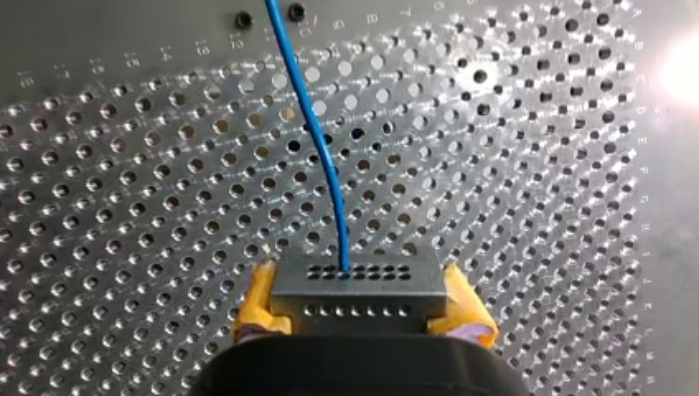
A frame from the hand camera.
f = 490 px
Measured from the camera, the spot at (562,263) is 13 inches away.
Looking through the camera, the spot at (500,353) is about 14 inches away.
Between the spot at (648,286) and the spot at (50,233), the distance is 16 inches.
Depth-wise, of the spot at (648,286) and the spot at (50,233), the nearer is the spot at (50,233).
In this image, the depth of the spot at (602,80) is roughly 12 inches.
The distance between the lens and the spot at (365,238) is 13 inches.
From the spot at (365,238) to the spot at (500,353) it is 5 inches.
